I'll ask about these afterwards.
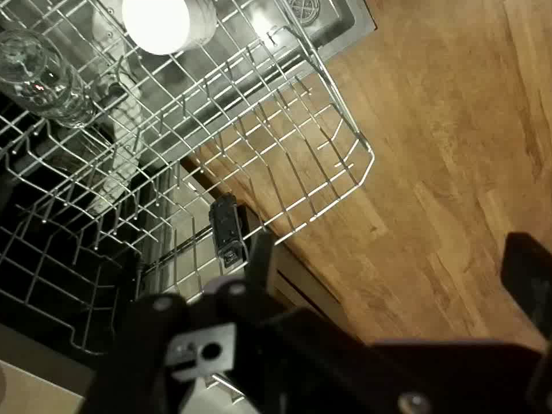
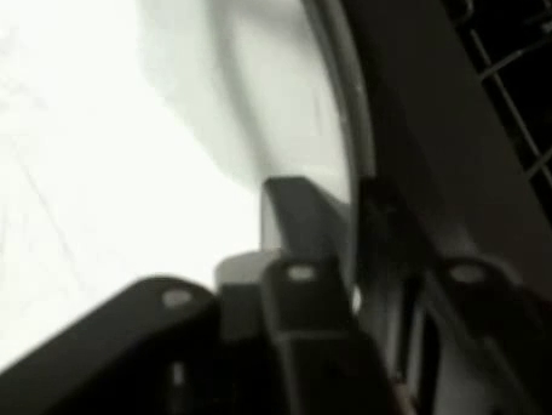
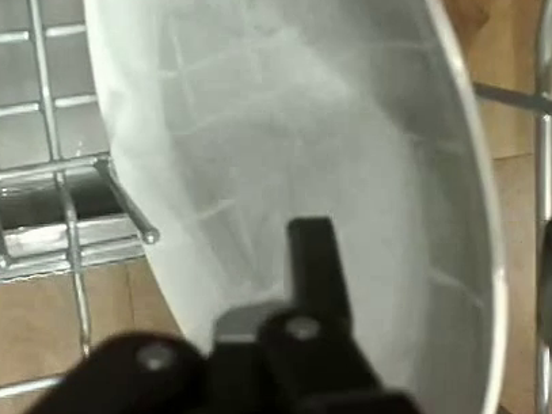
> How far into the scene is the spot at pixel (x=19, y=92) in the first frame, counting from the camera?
0.481 meters.
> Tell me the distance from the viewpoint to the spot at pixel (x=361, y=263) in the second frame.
0.165 meters.
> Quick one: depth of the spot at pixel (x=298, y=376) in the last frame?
0.116 meters.
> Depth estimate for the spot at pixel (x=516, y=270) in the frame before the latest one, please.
0.206 meters.
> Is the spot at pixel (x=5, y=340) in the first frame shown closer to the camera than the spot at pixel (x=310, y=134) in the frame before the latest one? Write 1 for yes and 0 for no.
0
